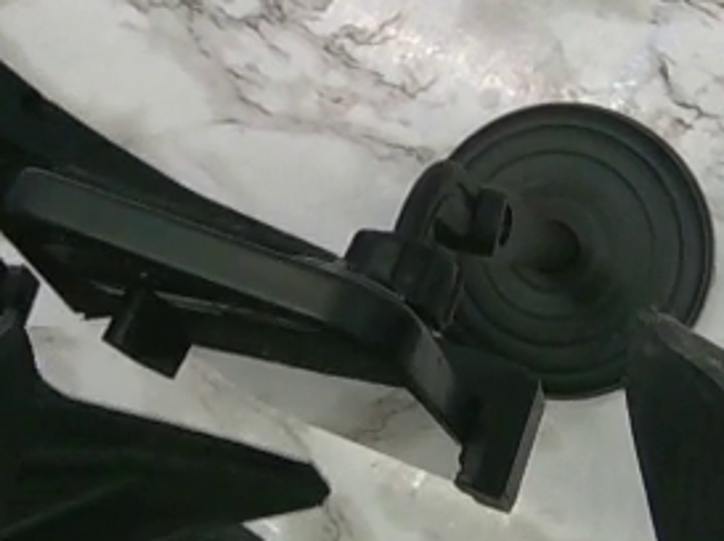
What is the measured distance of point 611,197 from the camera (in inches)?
15.19

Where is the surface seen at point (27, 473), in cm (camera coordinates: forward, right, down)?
(19.8, -6.3, 3.8)

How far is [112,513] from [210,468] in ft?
0.085

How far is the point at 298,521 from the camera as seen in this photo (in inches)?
17.03

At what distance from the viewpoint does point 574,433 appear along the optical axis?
0.398 metres

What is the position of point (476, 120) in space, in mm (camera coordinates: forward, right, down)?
(416, 46, -60)

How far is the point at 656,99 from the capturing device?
392mm

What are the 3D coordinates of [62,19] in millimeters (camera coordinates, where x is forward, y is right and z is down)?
(483, -141, -118)

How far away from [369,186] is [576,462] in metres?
0.136

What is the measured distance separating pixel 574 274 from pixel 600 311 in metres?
0.017

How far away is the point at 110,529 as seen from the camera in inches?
8.54

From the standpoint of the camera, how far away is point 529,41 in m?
0.409

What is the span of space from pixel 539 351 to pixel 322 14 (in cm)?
16.8

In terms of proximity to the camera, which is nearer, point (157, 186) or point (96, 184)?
point (96, 184)

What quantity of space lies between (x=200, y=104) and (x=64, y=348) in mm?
126

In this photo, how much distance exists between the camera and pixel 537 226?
39.1 cm

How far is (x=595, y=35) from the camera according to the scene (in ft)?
1.314

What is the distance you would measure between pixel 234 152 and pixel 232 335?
25.1 centimetres

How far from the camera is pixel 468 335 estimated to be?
1.337 feet
